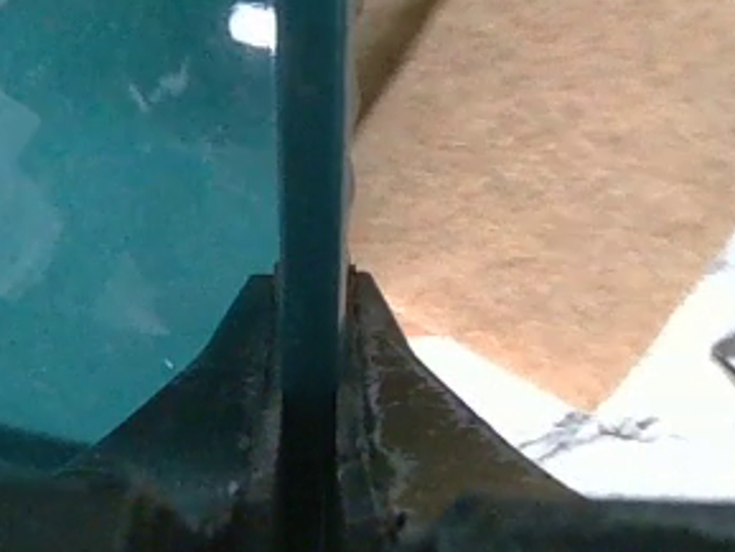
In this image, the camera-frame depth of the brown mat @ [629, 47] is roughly 9.1 inches.
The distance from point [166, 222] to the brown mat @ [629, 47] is 4.5 inches.
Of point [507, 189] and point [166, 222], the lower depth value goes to point [166, 222].
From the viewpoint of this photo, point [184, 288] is 8.3 inches away.
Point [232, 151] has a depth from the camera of 7.6 inches.
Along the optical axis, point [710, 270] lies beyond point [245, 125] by 3.5 inches.
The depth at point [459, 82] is 8.8 inches.
